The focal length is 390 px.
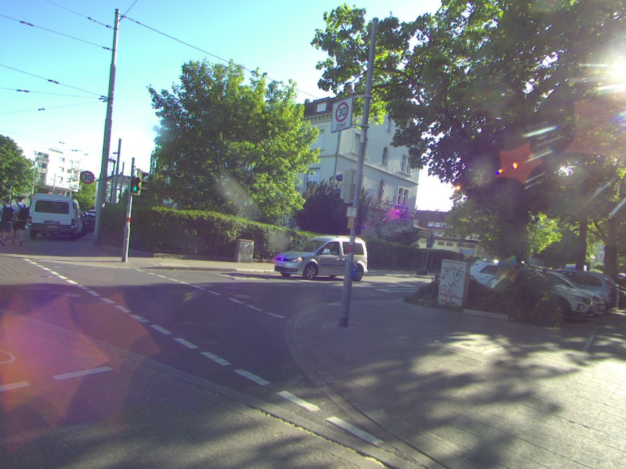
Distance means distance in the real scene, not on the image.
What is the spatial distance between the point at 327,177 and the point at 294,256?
72.4 ft

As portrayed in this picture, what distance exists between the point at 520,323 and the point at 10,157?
310 ft

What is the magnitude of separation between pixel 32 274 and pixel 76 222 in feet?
41.1

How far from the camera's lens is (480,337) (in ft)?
24.9

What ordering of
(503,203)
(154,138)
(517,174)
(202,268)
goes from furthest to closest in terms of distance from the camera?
(154,138)
(202,268)
(503,203)
(517,174)

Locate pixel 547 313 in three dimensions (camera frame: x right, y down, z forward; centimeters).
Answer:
(641, 208, 1030)

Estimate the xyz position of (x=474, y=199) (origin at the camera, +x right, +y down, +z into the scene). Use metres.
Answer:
(4.11, -0.86, 9.70)

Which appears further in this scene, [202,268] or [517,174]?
[202,268]

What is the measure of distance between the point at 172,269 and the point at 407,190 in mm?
34393

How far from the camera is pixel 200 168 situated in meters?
20.6

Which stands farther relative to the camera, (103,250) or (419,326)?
(103,250)

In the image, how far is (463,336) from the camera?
7473 mm

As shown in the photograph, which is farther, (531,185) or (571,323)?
(571,323)

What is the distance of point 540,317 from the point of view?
32.7 ft

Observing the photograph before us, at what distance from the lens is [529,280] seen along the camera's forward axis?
10.6 metres

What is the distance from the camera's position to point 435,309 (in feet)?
36.4

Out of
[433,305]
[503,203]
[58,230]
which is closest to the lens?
[503,203]

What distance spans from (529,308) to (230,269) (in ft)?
34.9

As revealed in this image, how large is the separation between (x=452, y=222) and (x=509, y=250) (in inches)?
1483

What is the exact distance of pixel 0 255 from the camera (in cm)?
1211

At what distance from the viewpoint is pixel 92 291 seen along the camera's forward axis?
791 cm

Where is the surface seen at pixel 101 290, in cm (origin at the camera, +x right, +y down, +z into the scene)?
(-433, 111, 802)

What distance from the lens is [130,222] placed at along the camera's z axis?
13500 mm
